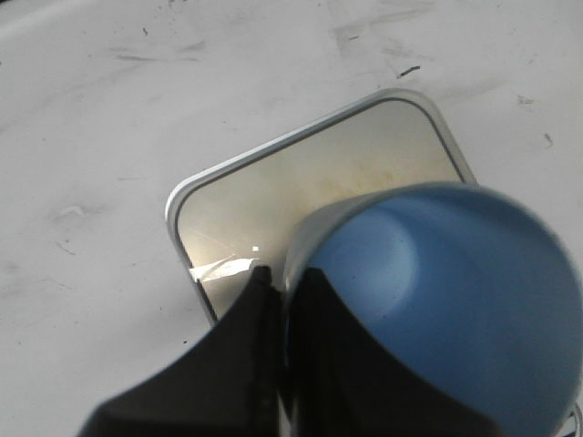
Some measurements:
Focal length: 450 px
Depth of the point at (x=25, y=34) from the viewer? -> 0.253 m
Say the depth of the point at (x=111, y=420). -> 0.053 m
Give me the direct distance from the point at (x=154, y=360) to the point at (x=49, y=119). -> 0.143 m
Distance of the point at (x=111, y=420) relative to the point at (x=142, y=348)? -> 0.199 m
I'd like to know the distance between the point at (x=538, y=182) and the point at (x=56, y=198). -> 0.266 m
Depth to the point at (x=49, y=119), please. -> 0.248 m
